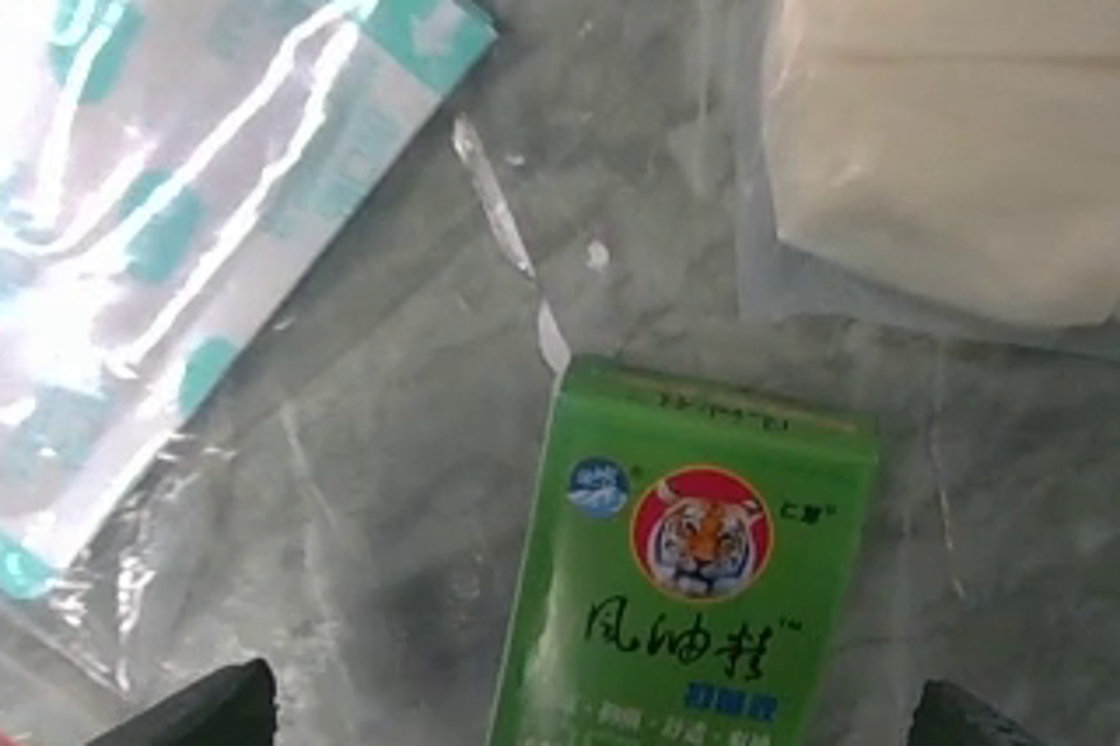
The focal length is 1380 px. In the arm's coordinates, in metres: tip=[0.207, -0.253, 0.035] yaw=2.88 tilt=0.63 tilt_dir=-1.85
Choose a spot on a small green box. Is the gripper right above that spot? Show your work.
Small green box: pixel (680, 611)
Spot straight below the gripper: (589, 689)
Offset right in the image ~ 0.010 m
Offset up in the image ~ 0.010 m
Image right, in the arm's axes = (cos(yaw), sin(yaw)) = (cos(2.88), sin(2.88)) = (-0.966, 0.259)
Image up, in the arm's axes = (-sin(yaw), cos(yaw)) = (-0.259, -0.966)
Move = offset right * image right + offset up * image up = 0.010 * (-0.966, 0.259) + 0.010 * (-0.259, -0.966) = (-0.012, -0.007) m
New position = tip + move = (0.207, -0.253) + (-0.012, -0.007) = (0.195, -0.260) m
Length of the move = sqrt((-0.012)**2 + (-0.007)**2) = 0.014 m
Lined up (within 0.02 m)? 0.014 < 0.02, so yes
